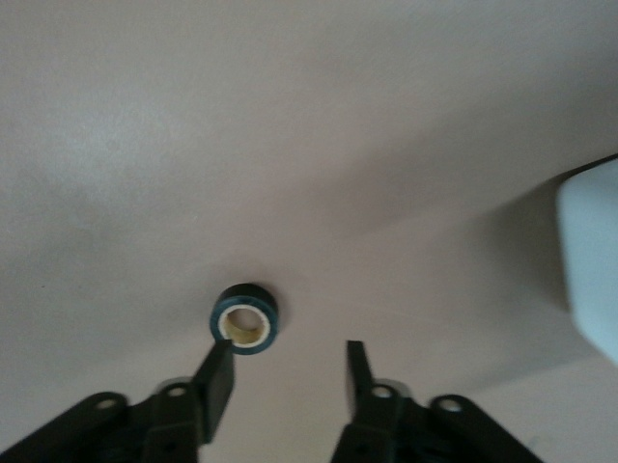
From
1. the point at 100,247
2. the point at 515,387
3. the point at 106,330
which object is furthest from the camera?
the point at 515,387

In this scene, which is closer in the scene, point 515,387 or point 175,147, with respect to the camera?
point 175,147

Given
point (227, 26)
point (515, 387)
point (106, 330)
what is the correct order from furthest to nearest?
point (515, 387) → point (106, 330) → point (227, 26)

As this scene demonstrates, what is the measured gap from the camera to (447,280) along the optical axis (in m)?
0.294

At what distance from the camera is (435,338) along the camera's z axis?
31.4 cm

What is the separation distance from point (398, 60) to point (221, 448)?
362 millimetres

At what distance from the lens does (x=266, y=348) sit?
0.963 feet

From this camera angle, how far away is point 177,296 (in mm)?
292

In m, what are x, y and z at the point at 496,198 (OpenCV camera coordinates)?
(0.135, -0.027, 0.271)

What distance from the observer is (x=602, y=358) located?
12.93 inches

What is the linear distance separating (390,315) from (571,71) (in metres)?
0.211

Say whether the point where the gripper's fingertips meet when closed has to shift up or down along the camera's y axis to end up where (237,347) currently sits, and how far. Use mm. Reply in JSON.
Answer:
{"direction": "down", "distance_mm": 25}

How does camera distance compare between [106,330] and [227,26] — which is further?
[106,330]

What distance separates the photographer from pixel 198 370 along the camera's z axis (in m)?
0.133

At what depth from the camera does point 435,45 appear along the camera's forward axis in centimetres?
23.4

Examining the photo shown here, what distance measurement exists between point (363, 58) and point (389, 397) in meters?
0.202

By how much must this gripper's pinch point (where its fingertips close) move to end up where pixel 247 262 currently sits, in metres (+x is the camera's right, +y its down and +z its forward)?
(-0.038, -0.042, 0.120)

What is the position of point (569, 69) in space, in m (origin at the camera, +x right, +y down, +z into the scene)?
(0.167, -0.108, 0.241)

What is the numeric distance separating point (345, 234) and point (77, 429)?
0.676 ft

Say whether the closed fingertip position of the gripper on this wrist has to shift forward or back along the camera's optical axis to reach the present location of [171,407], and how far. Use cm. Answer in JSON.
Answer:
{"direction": "back", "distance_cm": 5.5}

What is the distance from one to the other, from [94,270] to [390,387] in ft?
0.823

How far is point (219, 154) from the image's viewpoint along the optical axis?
0.254 meters

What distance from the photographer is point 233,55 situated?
232 mm

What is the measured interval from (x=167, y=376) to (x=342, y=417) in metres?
0.160

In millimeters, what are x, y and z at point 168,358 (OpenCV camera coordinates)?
(-121, 103, 313)

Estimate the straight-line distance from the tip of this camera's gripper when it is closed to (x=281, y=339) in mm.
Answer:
148

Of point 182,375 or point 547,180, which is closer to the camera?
point 547,180
